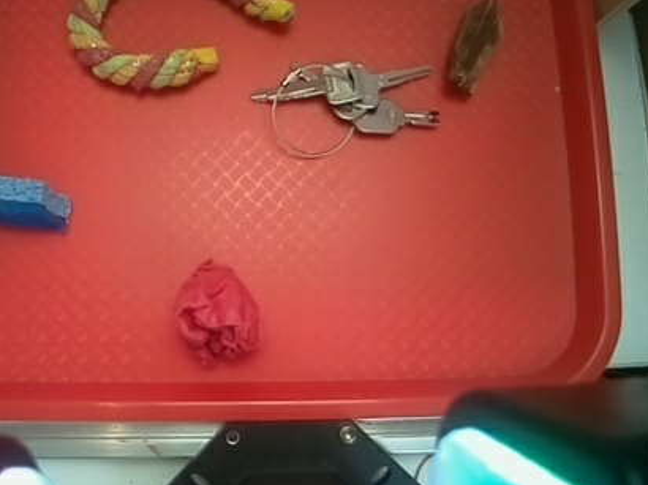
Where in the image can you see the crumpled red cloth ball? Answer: (218, 312)
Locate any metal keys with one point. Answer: (348, 93)
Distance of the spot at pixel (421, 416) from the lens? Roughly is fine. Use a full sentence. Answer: The spot at pixel (421, 416) has a depth from the camera of 11 inches.
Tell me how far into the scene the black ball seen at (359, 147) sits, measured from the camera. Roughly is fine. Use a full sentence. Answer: I can't tell, because I don't see any black ball.
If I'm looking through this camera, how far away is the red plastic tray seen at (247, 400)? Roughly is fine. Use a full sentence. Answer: Judging by eye, the red plastic tray seen at (247, 400) is 10 inches from the camera.
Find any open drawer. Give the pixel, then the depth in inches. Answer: I don't see the open drawer anywhere in the frame.
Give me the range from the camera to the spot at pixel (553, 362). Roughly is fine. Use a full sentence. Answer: The scene depth at the spot at pixel (553, 362) is 12 inches.
